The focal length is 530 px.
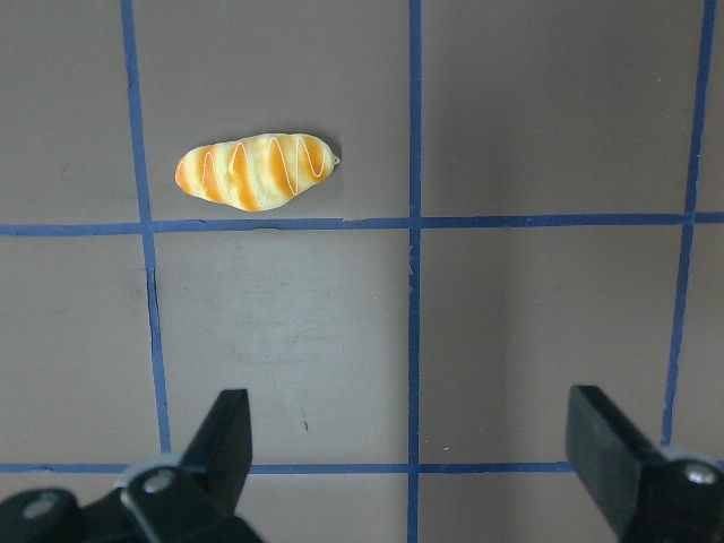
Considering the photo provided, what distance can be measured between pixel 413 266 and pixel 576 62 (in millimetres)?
219

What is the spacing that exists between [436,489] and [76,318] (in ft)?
1.244

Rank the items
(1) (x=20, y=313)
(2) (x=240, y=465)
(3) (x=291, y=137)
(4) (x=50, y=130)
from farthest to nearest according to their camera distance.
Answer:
(1) (x=20, y=313), (4) (x=50, y=130), (3) (x=291, y=137), (2) (x=240, y=465)

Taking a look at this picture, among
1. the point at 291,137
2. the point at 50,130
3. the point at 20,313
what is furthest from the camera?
the point at 20,313

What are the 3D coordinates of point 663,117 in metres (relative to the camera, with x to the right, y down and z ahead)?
(0.248, -0.129, 0.448)

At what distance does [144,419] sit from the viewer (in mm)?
510

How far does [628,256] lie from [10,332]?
0.573m

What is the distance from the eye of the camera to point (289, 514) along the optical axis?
0.527 meters

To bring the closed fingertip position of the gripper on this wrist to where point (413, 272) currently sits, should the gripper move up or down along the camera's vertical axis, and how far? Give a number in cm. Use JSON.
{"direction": "up", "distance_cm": 3.6}

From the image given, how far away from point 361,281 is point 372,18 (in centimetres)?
22.2

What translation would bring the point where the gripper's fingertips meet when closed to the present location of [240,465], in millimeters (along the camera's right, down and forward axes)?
(-44, 10, -29)

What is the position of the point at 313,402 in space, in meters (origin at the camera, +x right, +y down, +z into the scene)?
(-0.055, 0.126, 0.504)

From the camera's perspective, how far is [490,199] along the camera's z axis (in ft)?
1.522

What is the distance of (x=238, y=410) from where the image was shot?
0.128m

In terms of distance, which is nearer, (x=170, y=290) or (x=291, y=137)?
(x=291, y=137)

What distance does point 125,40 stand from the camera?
44.4 centimetres

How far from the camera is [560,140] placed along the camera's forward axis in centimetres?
45.3

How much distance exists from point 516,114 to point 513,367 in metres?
0.227

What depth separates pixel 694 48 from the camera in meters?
0.436

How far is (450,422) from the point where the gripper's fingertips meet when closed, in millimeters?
368

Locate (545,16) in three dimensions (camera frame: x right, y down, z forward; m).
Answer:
(0.144, -0.208, 0.435)

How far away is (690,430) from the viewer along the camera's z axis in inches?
19.78

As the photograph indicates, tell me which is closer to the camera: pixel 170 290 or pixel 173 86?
pixel 173 86

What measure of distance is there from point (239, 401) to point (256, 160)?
32.2 cm

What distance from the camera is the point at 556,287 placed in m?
0.478

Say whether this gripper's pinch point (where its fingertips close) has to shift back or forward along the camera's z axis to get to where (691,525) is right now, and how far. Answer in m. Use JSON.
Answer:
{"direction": "back", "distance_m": 0.078}

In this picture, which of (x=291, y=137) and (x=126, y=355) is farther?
(x=126, y=355)
